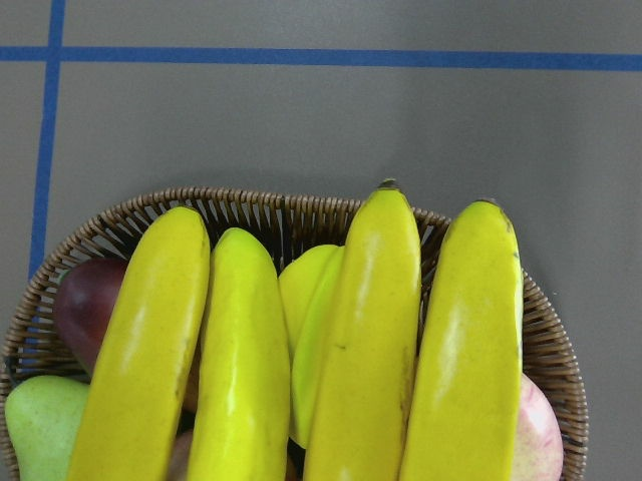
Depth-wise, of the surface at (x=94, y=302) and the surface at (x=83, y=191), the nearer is the surface at (x=94, y=302).
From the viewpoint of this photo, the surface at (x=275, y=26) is 11.6 inches away.
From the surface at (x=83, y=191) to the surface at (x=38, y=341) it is 3.8 inches.
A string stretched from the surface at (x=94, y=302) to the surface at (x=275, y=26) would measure 7.8 inches.
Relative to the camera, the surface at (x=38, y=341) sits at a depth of 10.7 inches.
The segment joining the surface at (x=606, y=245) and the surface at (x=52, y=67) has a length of 14.6 inches.
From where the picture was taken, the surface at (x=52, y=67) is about 12.2 inches away.
